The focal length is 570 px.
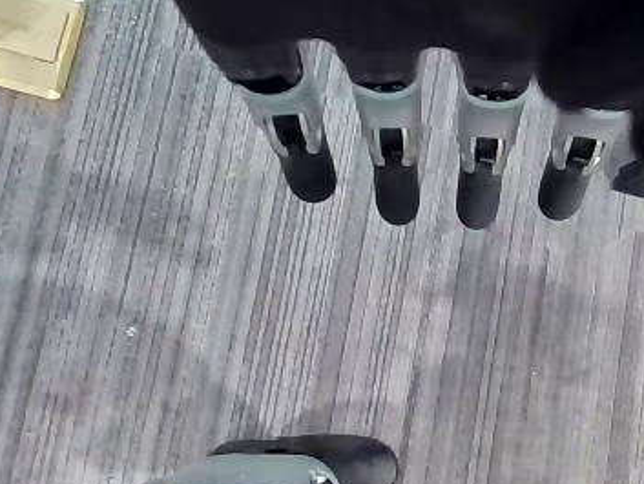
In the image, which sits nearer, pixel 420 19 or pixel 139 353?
pixel 420 19

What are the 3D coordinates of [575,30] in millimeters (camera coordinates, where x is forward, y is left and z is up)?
(72, -32, 27)

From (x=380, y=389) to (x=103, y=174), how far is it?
1.173ft

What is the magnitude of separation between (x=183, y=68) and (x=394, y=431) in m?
0.44

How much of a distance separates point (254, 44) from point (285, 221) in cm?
54.8

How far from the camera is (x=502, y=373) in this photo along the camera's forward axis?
60.6 cm

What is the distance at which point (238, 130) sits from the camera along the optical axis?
0.66 metres

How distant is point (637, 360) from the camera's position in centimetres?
61.1

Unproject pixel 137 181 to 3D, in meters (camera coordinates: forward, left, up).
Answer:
(0.653, 0.182, 0.057)

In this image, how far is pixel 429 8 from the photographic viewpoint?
0.08 meters

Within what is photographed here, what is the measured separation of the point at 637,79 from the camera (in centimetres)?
7.4

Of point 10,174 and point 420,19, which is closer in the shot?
point 420,19

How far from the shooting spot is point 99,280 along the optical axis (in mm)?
632

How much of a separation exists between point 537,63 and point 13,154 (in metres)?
0.65

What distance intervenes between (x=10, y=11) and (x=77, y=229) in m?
0.21

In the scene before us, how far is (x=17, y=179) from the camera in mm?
642

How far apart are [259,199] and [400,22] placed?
0.57 m

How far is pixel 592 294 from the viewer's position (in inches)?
24.65

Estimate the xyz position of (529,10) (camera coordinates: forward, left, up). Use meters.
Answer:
(0.073, -0.026, 0.029)

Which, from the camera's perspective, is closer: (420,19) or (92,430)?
(420,19)

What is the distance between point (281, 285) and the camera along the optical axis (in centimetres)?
62.8
